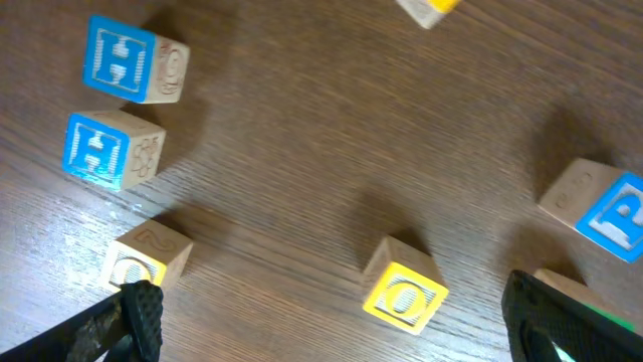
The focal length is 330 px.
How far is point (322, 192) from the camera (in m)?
0.179
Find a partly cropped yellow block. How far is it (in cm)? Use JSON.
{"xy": [427, 16], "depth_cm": 15.3}
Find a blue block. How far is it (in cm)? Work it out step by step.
Pixel: (96, 144)
Endpoints: (65, 141), (125, 162)
Size in pixels = √((125 - 65)² + (162 - 141)²) = 64 px
True size ≈ 3.0 cm
Distance from the camera = focal length × true size / size in pixels = 330 × 3.0 / 64 = 15.5 cm
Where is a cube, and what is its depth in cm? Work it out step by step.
Pixel: (135, 60)
Endpoints: (122, 97), (143, 31)
Size in pixels = √((143 - 122)² + (97 - 31)²) = 69 px
True size ≈ 3.0 cm
Distance from the camera = focal length × true size / size in pixels = 330 × 3.0 / 69 = 14.3 cm
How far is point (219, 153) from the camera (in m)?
0.179
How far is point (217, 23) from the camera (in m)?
0.163
